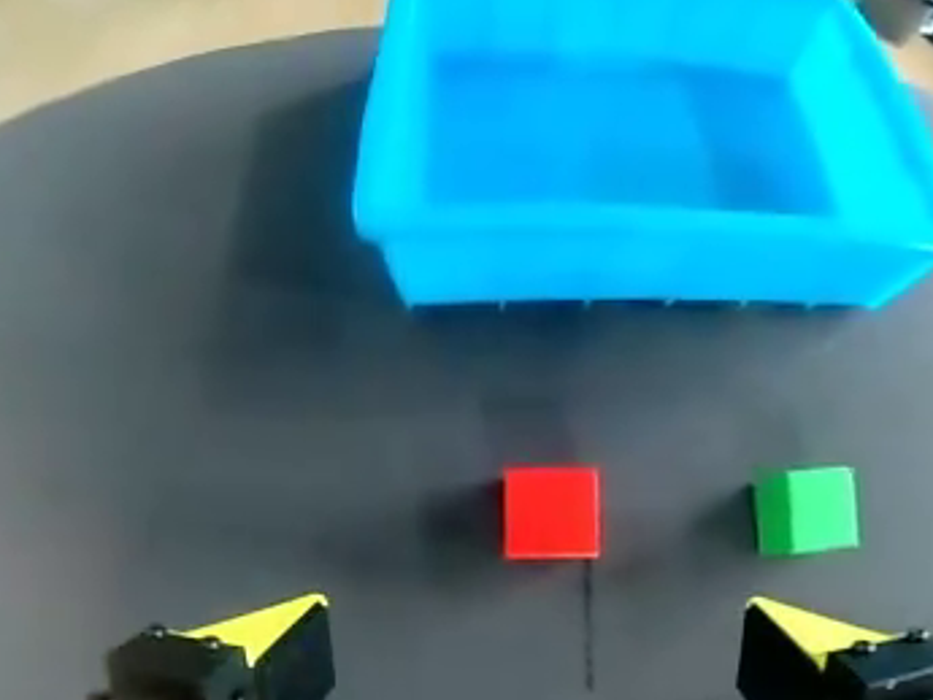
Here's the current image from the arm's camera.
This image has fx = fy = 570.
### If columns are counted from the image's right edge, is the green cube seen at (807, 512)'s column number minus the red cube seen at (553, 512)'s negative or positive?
Negative

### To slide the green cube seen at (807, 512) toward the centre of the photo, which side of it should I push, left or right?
Right

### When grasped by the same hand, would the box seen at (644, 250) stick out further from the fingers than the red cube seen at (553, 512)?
Yes

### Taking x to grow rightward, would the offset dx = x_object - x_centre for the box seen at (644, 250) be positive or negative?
Positive

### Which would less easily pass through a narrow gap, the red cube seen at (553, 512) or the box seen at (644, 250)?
The box

